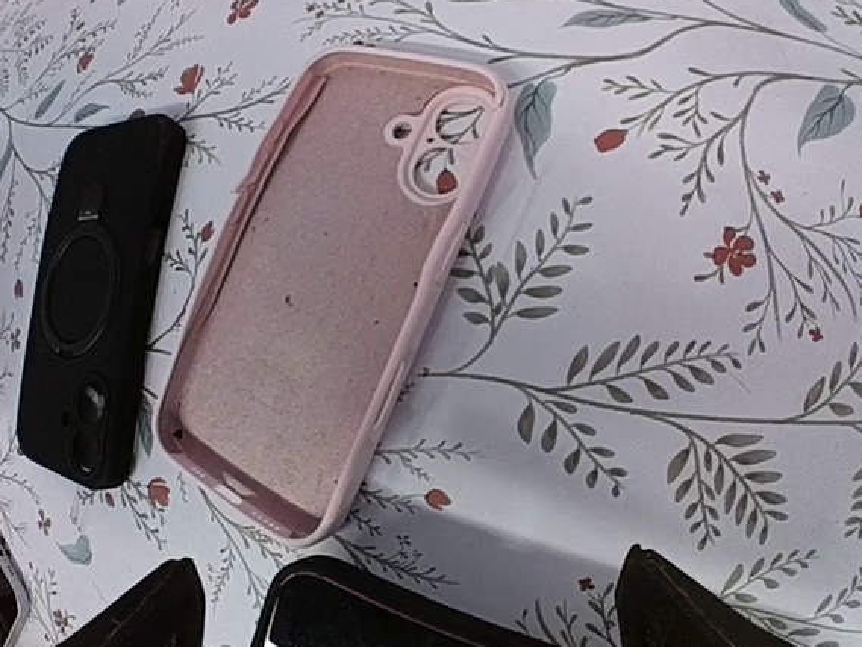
> Quick one: fingertip distance to the black phone case @ (112, 205) (inches)? Number only.
7.0
